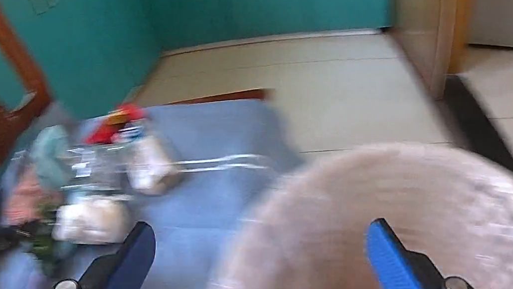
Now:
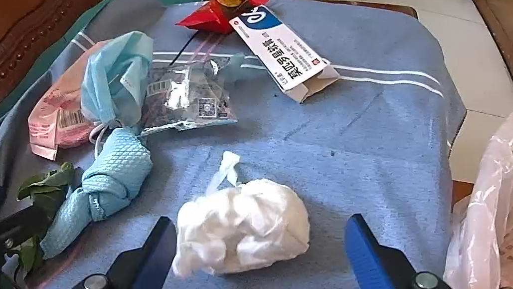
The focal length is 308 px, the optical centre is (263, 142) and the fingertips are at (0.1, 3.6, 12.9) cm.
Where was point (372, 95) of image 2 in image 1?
[206, 180]
